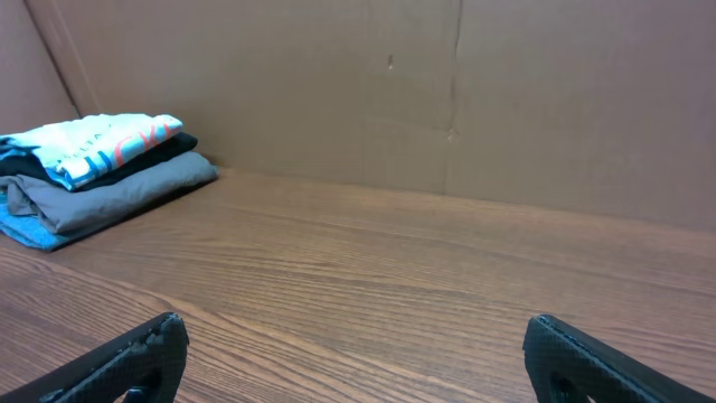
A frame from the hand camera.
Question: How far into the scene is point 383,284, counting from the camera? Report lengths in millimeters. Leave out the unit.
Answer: 412

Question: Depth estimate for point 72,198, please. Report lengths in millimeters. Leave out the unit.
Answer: 517

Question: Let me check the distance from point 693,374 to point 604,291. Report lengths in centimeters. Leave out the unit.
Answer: 10.4

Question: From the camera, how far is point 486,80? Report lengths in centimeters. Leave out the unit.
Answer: 53.4

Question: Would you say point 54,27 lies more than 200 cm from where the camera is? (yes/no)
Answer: No

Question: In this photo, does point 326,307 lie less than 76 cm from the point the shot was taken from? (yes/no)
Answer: Yes

